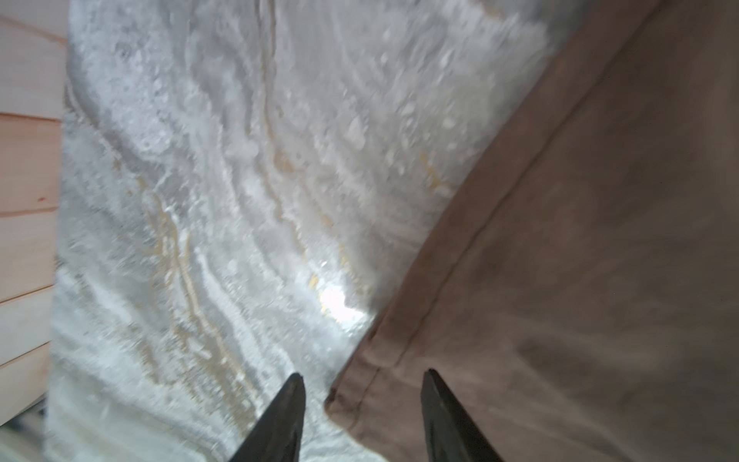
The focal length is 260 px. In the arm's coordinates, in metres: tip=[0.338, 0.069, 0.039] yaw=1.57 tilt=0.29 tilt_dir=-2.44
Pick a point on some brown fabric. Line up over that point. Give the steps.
Brown fabric: at (568, 297)
Spot straight below the gripper: (370, 343)
Error right in the image ~ 0.076 m
Error up in the image ~ 0.028 m
Image right, in the arm's axes = (cos(yaw), sin(yaw)) = (cos(1.57), sin(1.57)) = (0.001, 1.000)
Image up, in the arm's axes = (-sin(yaw), cos(yaw)) = (-1.000, 0.001)
Move = error right * image right + error up * image up = 0.076 * (0.001, 1.000) + 0.028 * (-1.000, 0.001) = (-0.028, 0.076) m
Target = tip + move = (0.338, 0.069) + (-0.028, 0.076) = (0.310, 0.145) m
Distance to move = sqrt((-0.028)**2 + 0.076**2) = 0.081 m
Lined up before moving (within 0.02 m)? 0.081 >= 0.02, so no
